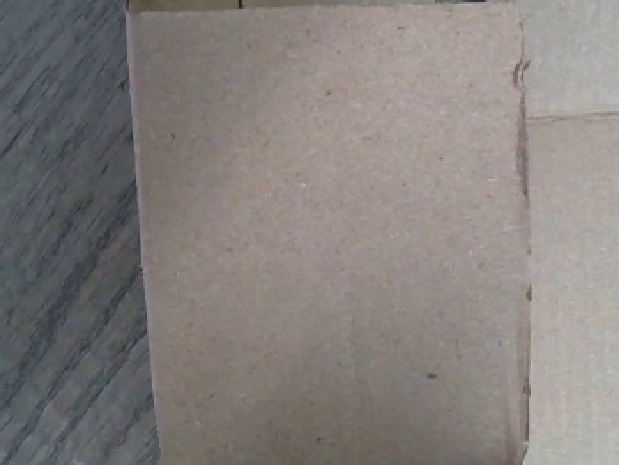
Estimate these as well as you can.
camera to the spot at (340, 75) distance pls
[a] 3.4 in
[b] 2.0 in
a
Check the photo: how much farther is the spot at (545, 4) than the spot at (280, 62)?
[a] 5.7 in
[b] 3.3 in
b
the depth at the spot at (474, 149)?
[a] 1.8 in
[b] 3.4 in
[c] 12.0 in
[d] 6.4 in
b
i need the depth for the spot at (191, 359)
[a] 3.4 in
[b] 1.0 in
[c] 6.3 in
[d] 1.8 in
a
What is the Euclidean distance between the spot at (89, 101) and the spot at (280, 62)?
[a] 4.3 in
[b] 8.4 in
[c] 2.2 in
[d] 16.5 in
a
